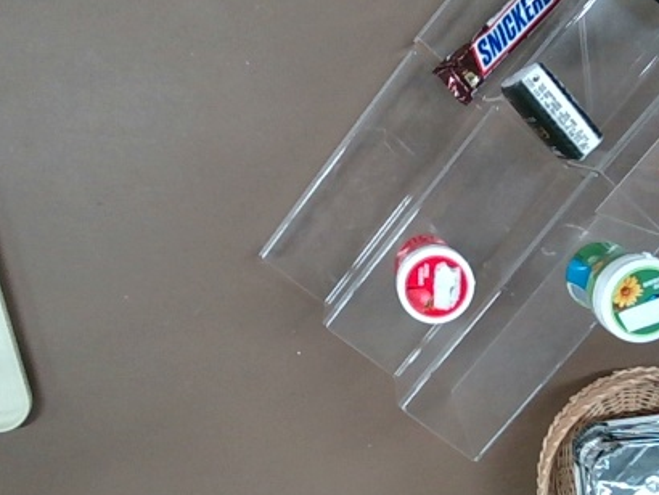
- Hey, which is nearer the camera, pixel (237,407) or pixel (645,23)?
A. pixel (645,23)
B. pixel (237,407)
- A. pixel (645,23)
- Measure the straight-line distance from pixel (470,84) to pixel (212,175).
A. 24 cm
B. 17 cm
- A. 24 cm
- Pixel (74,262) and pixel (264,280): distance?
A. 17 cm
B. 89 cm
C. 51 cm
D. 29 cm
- A. 17 cm
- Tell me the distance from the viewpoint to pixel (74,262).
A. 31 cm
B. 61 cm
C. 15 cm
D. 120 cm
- B. 61 cm
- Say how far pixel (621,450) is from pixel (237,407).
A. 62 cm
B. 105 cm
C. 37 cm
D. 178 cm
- C. 37 cm
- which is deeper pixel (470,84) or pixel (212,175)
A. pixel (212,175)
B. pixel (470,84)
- A. pixel (212,175)
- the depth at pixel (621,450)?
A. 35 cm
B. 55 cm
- B. 55 cm
